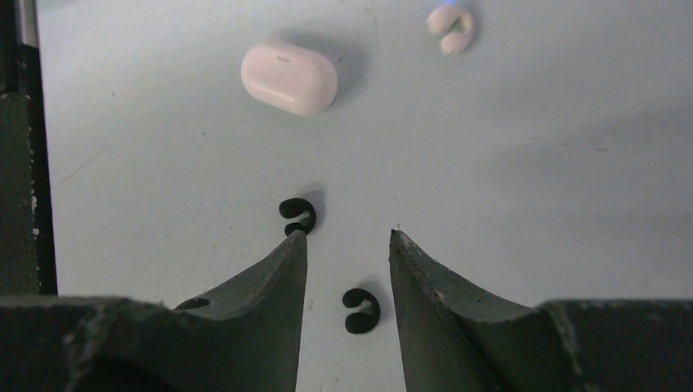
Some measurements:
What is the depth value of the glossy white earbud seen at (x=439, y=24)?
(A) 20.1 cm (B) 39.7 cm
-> A
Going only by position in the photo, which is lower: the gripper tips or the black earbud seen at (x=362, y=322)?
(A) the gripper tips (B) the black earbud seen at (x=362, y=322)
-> B
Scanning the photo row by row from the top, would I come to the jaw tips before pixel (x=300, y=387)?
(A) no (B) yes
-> B
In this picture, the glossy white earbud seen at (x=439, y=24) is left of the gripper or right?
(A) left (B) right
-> B
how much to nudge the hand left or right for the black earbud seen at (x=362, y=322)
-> Right by 0.8 cm.
